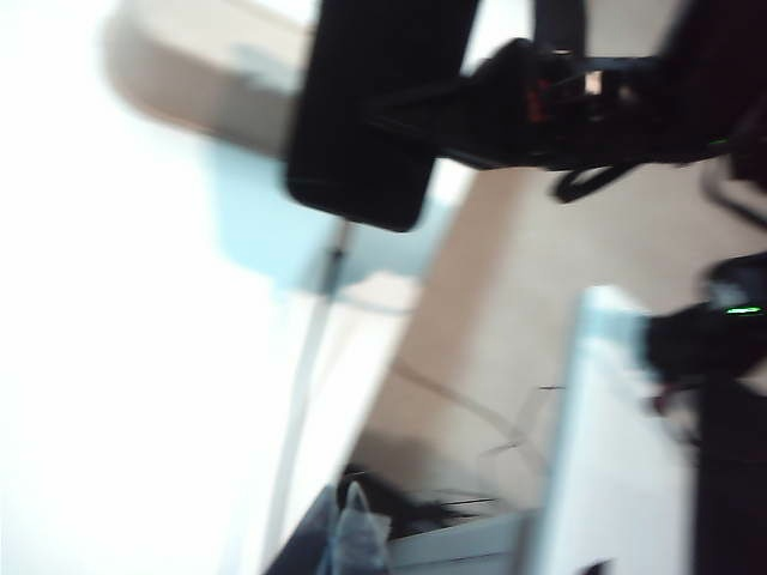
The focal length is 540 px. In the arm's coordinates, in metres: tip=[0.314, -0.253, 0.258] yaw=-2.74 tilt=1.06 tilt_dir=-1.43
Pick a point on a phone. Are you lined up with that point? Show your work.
Phone: pixel (361, 119)
Where the gripper would land if lowered vertically: (182, 554)
Gap right in the picture: about 0.033 m
Gap up in the picture: about 0.197 m
Picture right, in the arm's axes = (cos(yaw), sin(yaw)) = (cos(-2.74), sin(-2.74)) = (-0.920, -0.391)
Picture up, in the arm's axes = (-sin(yaw), cos(yaw)) = (0.391, -0.920)
Move = gap right * picture right + gap up * picture up = 0.033 * (-0.920, -0.391) + 0.197 * (0.391, -0.920) = (0.047, -0.194) m
New position = tip + move = (0.314, -0.253) + (0.047, -0.194) = (0.361, -0.447) m
Distance to move = sqrt(0.047^2 + (-0.194)^2) = 0.200 m
Lined up (within 0.02 m)? 0.200 >= 0.02, so no
